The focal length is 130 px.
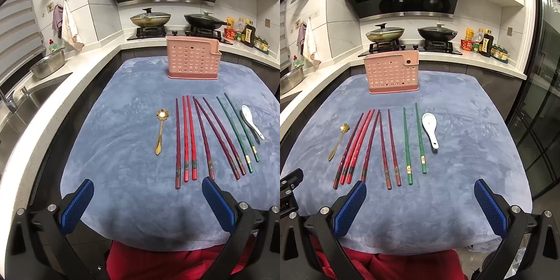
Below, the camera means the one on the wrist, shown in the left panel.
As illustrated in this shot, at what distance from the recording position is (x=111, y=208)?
211 mm

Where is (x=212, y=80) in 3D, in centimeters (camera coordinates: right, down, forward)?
(25.7, -21.5, 38.7)

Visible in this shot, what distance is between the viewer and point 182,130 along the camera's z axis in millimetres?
282

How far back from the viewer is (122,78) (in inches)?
18.38

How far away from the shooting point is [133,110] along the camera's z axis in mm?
345

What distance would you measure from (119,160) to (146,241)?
16.5cm

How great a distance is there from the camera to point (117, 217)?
0.658ft

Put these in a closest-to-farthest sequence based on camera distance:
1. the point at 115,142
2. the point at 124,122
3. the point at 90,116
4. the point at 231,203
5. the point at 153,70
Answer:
1. the point at 231,203
2. the point at 115,142
3. the point at 124,122
4. the point at 90,116
5. the point at 153,70

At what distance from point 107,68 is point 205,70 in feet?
1.50

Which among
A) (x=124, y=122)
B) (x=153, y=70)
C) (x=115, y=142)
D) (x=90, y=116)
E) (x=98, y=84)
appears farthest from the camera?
(x=98, y=84)

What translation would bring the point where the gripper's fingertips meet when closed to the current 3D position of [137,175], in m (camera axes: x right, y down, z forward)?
(-0.011, 0.032, 0.110)

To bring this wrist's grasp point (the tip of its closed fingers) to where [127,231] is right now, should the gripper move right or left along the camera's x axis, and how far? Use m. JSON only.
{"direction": "left", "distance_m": 0.031}

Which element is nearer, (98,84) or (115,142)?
(115,142)

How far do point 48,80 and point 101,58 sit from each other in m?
0.32

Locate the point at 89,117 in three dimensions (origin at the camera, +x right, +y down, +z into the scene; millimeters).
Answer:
(-147, -65, 362)

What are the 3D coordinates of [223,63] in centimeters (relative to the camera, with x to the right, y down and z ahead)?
(40.4, -37.9, 47.1)

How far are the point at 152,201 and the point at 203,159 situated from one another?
4.93 inches

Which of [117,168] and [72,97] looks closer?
[117,168]

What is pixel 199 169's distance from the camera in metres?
0.23

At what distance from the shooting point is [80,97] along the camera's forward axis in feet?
1.40

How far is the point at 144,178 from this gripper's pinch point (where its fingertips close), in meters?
0.11

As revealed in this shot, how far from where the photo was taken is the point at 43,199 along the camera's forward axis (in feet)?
0.81

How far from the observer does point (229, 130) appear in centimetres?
26.1

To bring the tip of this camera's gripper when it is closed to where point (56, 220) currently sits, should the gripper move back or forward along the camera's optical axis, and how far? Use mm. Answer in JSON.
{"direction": "back", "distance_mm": 74}

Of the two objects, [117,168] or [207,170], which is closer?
[207,170]

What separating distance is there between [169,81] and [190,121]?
189mm

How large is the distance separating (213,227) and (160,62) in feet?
2.01
